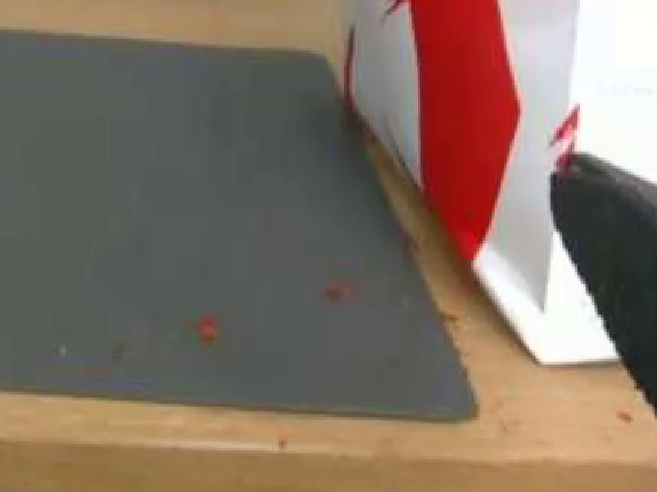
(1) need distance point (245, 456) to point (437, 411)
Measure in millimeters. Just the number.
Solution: 78
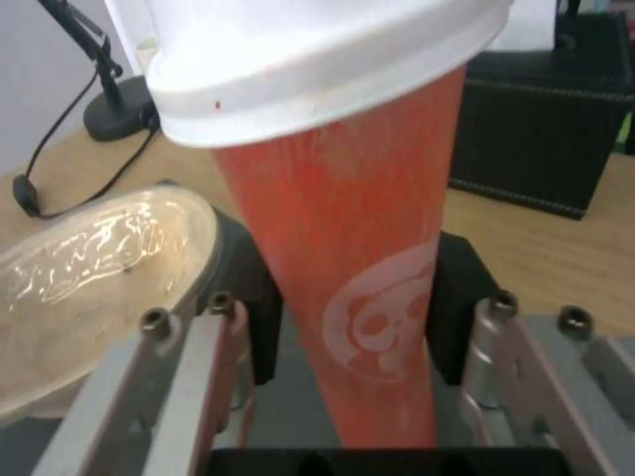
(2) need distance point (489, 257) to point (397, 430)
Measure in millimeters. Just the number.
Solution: 192
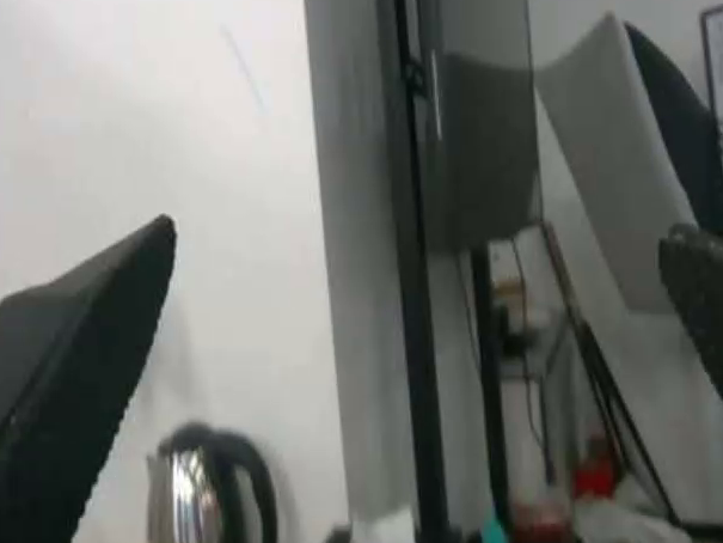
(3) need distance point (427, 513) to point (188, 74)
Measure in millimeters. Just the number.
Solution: 677
